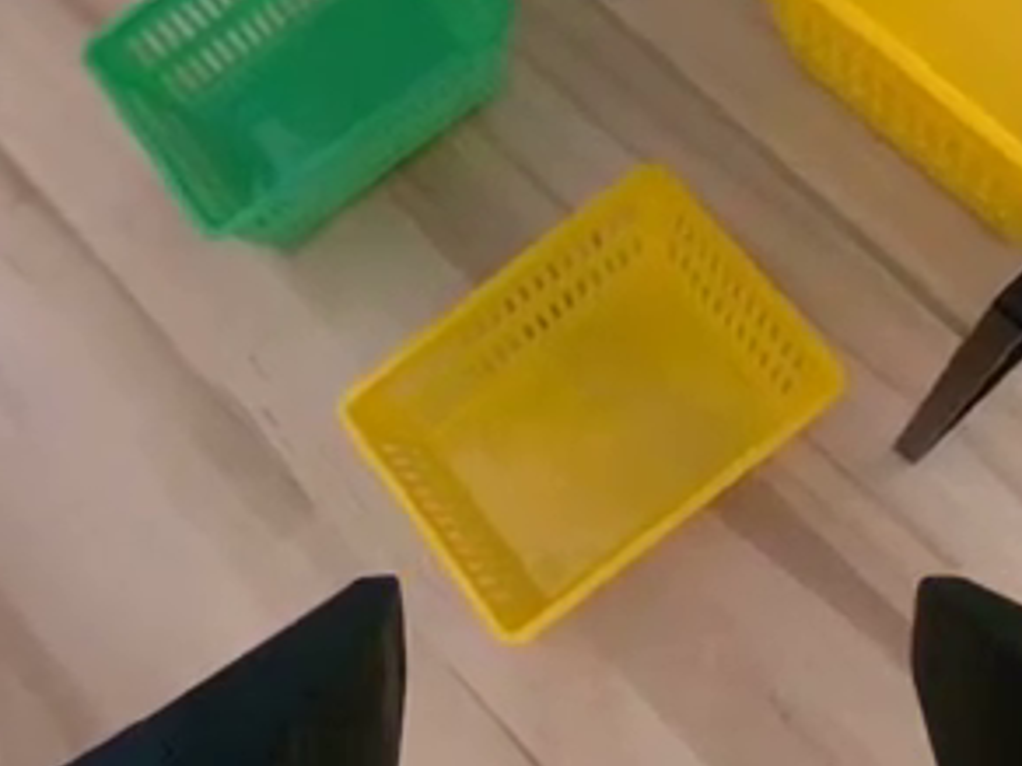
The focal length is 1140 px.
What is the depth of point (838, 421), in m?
0.453
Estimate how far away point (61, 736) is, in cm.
46.5
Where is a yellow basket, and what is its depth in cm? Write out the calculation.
Position in the image: (628, 369)
Edge pixels: (495, 279), (684, 518)
Span in pixels = √((684 − 495)² + (518 − 279)²) = 305 px
Physical span ≈ 11.9 cm
Depth = focal length × physical span / span in pixels = 1140 × 11.9 / 305 = 44.5 cm
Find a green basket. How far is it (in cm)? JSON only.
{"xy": [309, 50], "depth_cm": 51.9}
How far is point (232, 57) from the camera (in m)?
0.512
